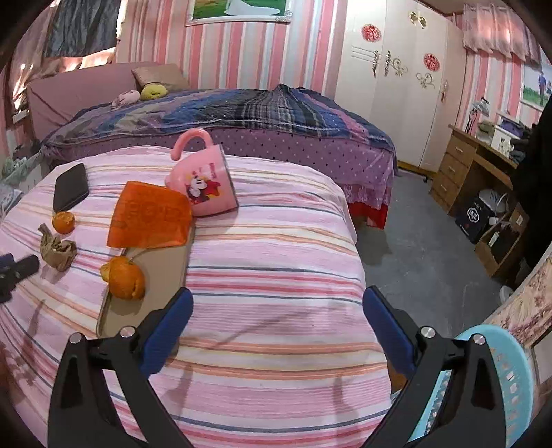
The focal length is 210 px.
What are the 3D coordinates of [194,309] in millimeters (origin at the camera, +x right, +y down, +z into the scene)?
(-64, 65, 147)

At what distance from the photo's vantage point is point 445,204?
143.1 centimetres

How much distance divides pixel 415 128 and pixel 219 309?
252.5 cm

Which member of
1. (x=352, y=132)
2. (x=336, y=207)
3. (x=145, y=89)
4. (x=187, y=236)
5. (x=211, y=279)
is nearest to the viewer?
(x=211, y=279)

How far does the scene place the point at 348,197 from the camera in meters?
0.829

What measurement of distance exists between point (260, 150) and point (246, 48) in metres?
2.186

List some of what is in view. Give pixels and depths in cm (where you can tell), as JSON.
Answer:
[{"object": "table", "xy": [276, 362], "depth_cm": 12.2}, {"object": "pink cartoon mug", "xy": [203, 181], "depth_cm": 20.1}, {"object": "orange peel", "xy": [63, 222]}, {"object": "blue basket", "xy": [519, 367]}, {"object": "brown flat board", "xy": [162, 276], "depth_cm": 16.5}, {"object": "orange plastic bag", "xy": [150, 215], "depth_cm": 17.9}]

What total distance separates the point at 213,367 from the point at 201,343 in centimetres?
2.0

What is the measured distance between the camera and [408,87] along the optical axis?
152.1cm

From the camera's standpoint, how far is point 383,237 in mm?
1056

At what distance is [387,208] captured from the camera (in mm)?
807

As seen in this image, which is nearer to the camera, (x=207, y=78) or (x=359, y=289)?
(x=359, y=289)

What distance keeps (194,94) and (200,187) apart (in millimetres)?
1569

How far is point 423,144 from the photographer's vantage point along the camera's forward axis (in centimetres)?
186.1

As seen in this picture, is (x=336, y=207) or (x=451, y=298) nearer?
(x=336, y=207)

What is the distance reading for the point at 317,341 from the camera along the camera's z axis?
13.5 centimetres

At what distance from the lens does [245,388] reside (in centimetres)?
10.6

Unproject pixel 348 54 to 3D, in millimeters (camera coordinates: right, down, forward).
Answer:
(673, -1611, 1422)
